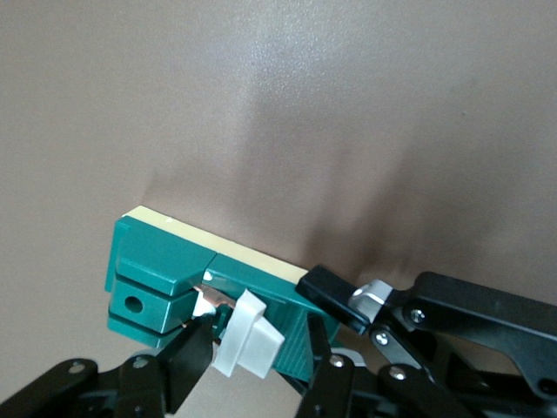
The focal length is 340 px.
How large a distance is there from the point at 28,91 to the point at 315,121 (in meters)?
0.15

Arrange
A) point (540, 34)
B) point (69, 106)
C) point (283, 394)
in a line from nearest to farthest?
point (540, 34), point (69, 106), point (283, 394)

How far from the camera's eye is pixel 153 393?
0.09m

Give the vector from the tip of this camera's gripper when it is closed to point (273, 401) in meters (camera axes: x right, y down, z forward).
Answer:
(0.006, 0.059, 0.044)

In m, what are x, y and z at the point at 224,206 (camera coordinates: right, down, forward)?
(-0.029, -0.002, 0.177)

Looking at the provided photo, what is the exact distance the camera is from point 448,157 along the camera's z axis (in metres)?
0.15

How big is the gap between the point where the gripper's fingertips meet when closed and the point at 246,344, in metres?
0.02

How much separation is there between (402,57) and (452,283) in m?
0.10

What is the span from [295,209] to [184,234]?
58 millimetres

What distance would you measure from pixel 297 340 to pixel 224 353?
0.03m

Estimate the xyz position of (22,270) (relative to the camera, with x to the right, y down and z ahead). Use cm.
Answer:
(-16.3, 3.8, 21.1)

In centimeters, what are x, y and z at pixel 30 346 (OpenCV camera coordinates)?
(-17.1, 9.3, 22.8)

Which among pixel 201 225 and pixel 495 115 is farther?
pixel 201 225

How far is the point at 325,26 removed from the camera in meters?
0.14

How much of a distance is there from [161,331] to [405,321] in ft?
0.34

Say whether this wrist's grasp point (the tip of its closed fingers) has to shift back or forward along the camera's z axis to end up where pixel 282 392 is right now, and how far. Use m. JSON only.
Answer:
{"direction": "forward", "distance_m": 0.042}

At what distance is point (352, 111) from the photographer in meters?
0.15

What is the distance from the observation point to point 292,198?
0.17m

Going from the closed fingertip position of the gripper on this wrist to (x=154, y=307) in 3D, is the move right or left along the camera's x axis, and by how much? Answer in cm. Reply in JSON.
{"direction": "left", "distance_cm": 4.4}

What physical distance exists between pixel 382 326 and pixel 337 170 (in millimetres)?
73

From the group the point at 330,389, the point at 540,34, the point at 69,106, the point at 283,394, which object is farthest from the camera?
the point at 283,394

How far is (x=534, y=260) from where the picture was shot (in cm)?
15.9

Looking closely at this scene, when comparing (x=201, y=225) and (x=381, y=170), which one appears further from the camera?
(x=201, y=225)

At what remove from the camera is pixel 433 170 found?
15.5 cm

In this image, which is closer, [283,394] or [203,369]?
[203,369]

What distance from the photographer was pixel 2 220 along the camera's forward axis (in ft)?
0.66

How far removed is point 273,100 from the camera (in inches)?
6.22
